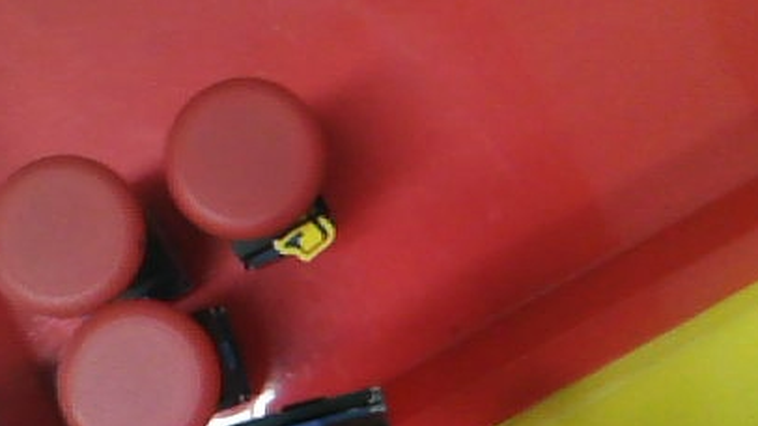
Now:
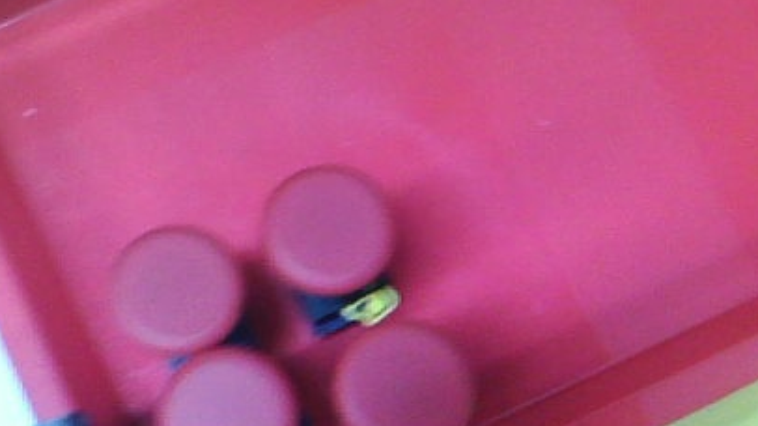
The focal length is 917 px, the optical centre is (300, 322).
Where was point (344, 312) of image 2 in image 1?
[274, 246]
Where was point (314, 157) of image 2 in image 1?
[238, 49]
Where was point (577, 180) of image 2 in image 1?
[545, 58]
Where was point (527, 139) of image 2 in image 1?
[486, 11]
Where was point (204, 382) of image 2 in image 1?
[99, 347]
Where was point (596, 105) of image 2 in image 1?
out of view
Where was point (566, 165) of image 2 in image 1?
[532, 41]
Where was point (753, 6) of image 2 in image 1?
out of view
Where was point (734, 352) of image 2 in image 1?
[722, 259]
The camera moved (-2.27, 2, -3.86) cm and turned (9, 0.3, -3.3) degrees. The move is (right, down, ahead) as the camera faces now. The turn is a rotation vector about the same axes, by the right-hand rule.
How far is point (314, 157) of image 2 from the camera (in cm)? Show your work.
Match in image 1: (238, 49)
Lens distortion: small
Corrected for the turn = (238, 49) rotated by (-9, -0.3, 3.3) degrees = (247, 197)
Parallax in x = 247 − 314 = -67 px
Pixels from centre = 247 − 300 = -53 px
Depth = (focal length × move right − pixels from centre × move ahead) / parallax = (917 × (-2.27) − (-53) × (-3.86)) / (-67) = (-2081.59 − 204.58) / (-67) = -2286.17 / (-67) = 34.1 cm
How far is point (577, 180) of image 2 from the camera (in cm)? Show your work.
Match in image 1: (545, 58)
Lens distortion: small
Corrected for the turn = (545, 58) rotated by (-9, -0.3, 3.3) degrees = (543, 222)
Parallax in y = 222 − 180 = 42 px
Pixels from centre = 222 − 322 = -100 px
Depth = (focal length × move down − pixels from centre × move ahead) / parallax = (917 × 2 − (-100) × (-3.86)) / 42 = (1834 − 386) / 42 = 1448 / 42 = 34.5 cm
